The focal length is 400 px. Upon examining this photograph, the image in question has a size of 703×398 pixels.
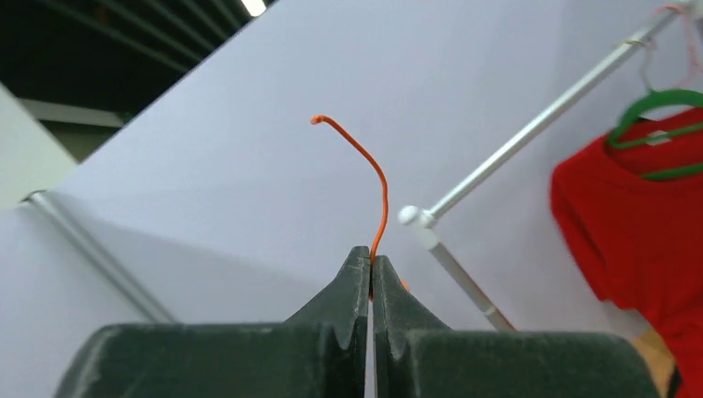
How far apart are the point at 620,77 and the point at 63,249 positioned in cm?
105.1

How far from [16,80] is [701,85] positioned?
3.399m

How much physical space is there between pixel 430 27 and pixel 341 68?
0.168m

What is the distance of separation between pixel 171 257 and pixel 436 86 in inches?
22.37

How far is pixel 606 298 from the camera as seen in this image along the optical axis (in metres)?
0.738

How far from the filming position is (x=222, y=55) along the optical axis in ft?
2.286

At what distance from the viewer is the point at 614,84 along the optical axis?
70.8 cm

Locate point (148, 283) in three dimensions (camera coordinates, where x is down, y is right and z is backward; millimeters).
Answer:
(156, -373, -750)

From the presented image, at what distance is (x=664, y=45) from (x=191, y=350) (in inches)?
36.86

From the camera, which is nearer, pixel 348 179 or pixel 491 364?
pixel 491 364

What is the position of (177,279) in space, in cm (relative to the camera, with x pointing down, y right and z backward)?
(15.0, -32.1, -75.0)

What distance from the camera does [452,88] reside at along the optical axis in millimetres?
699

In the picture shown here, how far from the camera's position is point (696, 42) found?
661 mm

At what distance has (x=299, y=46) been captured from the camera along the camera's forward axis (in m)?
0.692

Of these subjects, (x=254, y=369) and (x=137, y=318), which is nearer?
(x=254, y=369)

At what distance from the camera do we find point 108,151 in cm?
71.8

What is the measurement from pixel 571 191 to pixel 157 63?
3.361 meters

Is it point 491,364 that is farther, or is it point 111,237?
point 111,237

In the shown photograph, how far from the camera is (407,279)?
74.7 centimetres

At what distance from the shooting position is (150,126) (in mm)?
712

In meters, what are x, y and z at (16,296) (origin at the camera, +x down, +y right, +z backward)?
(0.169, -0.578, -0.713)

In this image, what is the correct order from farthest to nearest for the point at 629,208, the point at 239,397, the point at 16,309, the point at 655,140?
the point at 16,309 > the point at 629,208 > the point at 655,140 > the point at 239,397

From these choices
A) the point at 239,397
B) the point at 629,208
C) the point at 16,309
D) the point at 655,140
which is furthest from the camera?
the point at 16,309
